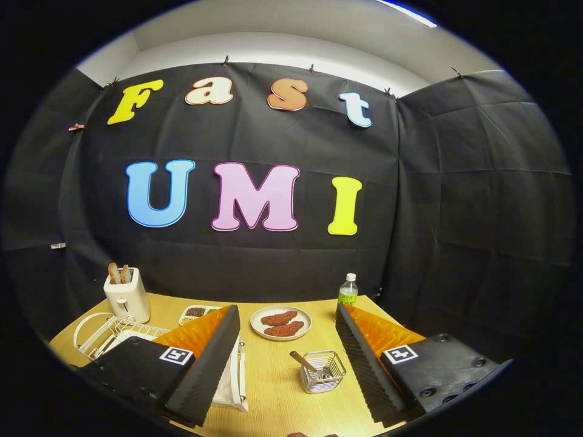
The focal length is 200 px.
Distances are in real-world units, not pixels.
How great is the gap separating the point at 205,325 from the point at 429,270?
3.334ft

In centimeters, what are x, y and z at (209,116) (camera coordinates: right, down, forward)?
(-35.7, -51.9, 70.8)

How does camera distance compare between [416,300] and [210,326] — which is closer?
[210,326]

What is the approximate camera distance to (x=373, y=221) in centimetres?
95.1

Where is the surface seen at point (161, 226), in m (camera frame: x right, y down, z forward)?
(-0.520, 0.032, 0.672)

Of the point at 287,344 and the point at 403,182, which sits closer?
the point at 287,344

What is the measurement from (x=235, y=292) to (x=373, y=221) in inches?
29.88

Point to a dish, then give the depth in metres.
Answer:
(282, 323), 0.552 metres

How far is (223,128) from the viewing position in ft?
2.393

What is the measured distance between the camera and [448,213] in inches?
28.30

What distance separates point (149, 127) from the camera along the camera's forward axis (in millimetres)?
625

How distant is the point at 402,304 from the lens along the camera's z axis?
86.7 cm

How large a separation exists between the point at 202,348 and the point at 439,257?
101.1cm

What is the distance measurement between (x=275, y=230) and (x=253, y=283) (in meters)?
0.273

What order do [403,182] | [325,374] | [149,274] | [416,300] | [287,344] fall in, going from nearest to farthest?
[325,374]
[287,344]
[149,274]
[416,300]
[403,182]

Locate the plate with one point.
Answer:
[229,389]

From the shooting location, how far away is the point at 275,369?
343 millimetres

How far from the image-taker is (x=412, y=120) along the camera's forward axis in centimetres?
88.7

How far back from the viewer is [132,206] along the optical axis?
63.0 cm
